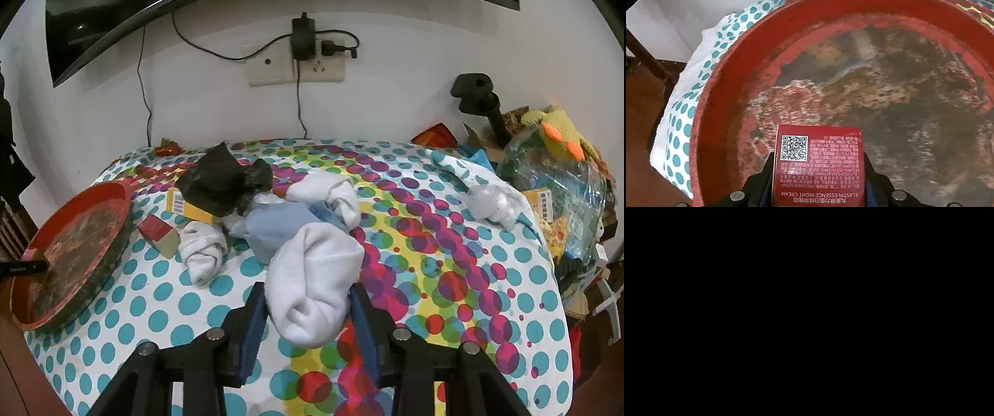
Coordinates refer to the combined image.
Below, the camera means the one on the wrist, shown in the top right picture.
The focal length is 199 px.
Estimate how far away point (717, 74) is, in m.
0.158
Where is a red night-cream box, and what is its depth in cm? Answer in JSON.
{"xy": [819, 166], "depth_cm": 9.1}
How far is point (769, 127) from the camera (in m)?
0.169
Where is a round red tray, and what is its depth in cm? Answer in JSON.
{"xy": [715, 94], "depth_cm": 15.6}
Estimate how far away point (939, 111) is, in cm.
15.6
